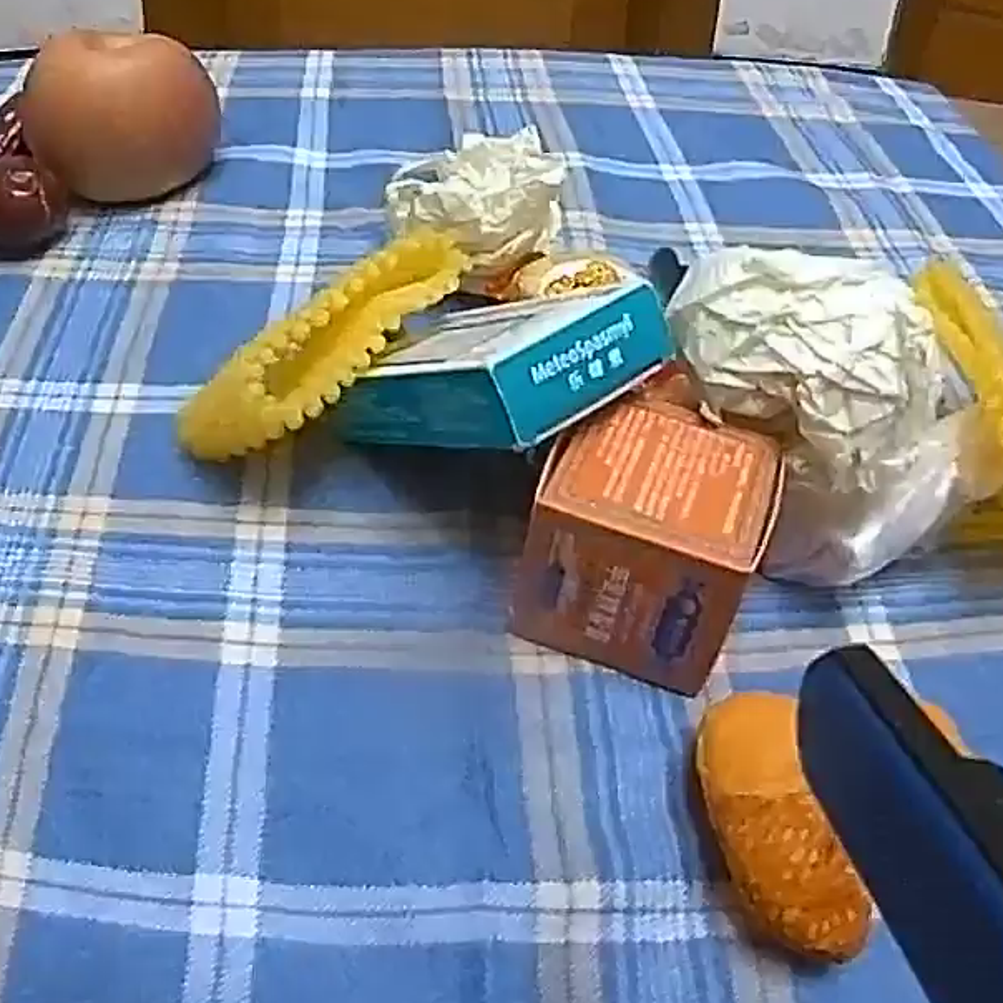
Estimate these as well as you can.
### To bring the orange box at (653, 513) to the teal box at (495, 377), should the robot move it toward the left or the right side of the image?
Left.

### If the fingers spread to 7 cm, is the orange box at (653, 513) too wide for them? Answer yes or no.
No.

